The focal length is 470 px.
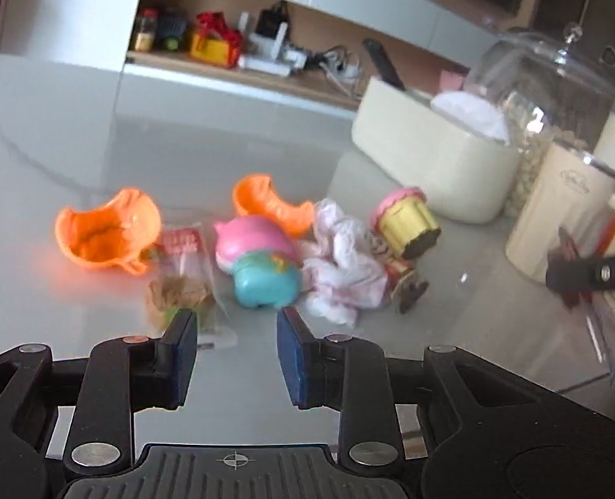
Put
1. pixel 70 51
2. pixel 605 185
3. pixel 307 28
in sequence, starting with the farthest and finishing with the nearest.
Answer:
pixel 307 28
pixel 70 51
pixel 605 185

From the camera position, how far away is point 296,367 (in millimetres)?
108

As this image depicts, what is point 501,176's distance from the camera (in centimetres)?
48.2

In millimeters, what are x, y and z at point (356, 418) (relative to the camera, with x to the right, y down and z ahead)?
(9, 28, 75)

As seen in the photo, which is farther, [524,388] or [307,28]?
[307,28]

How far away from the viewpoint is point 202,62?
149.3 cm

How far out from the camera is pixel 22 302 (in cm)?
19.7

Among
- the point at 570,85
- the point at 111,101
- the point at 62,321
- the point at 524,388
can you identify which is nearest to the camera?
the point at 524,388

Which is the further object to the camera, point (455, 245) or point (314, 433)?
point (455, 245)

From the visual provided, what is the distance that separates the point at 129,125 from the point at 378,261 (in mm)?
288

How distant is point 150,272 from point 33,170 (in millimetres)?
142

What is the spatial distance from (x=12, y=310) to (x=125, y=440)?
167mm

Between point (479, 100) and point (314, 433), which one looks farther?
point (479, 100)

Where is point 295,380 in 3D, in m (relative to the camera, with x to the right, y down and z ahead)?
(-0.002, 0.030, 0.107)

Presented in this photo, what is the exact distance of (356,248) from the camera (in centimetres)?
28.3

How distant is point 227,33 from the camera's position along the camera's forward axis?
60.87 inches

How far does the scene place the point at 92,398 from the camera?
0.239 feet

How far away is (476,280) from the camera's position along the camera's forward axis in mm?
402

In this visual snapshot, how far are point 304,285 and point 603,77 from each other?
51.3 centimetres

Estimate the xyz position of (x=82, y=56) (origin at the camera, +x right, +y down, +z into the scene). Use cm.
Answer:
(-69.8, -60.7, 127.4)

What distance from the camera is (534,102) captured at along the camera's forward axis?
1.863 ft

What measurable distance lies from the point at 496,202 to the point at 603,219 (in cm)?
13.0

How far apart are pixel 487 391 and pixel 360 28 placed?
80.57 inches
